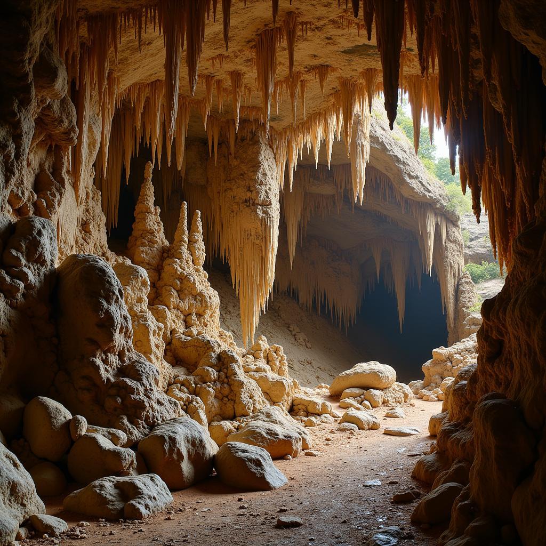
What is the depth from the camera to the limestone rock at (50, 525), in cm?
365.2
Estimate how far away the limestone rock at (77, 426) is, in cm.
475.8
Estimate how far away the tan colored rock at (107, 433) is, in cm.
502.0
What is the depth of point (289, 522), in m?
4.039
